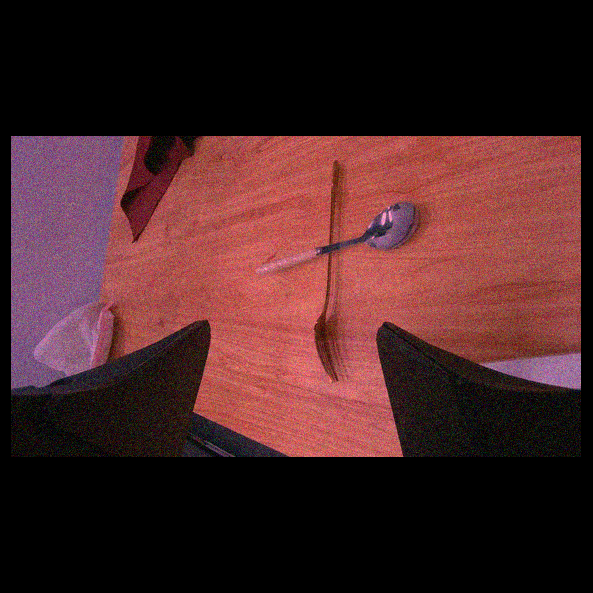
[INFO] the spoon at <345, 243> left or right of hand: Right.
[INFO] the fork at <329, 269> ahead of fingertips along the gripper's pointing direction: 11.4 cm.
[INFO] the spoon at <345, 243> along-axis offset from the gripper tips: 12.2 cm.
